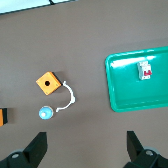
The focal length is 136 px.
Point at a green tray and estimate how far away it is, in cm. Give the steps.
Pixel: (129, 91)
Endpoints: (142, 49), (149, 108)
Size in the image = sqrt((149 - 142)^2 + (108 - 49)^2) = 59 px
Real size: about 26.5 cm
Distance from the camera = focal length * real size / size in the image = 136 * 26.5 / 59 = 61.1 cm
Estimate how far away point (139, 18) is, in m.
0.609
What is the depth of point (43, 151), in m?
0.141
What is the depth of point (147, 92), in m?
0.627
